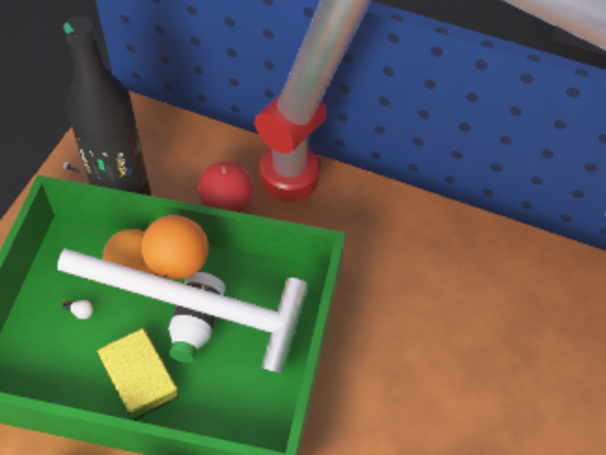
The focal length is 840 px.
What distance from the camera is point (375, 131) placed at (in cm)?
117.5

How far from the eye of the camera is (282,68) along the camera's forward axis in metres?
1.151

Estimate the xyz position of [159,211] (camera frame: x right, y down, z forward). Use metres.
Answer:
(-0.182, -0.020, 1.069)

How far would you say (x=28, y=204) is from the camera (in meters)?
1.051

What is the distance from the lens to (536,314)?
106.3 centimetres

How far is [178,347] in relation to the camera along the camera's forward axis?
979mm

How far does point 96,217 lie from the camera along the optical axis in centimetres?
111.2

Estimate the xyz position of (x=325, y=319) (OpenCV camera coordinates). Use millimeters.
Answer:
(26, 106, 968)

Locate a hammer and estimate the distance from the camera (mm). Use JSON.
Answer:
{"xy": [204, 301], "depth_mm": 967}

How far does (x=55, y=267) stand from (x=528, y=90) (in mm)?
631

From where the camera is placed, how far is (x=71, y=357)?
1.012 m

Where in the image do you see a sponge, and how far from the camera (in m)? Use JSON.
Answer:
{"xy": [138, 373], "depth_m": 0.972}

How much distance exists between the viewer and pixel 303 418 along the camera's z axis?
898 millimetres
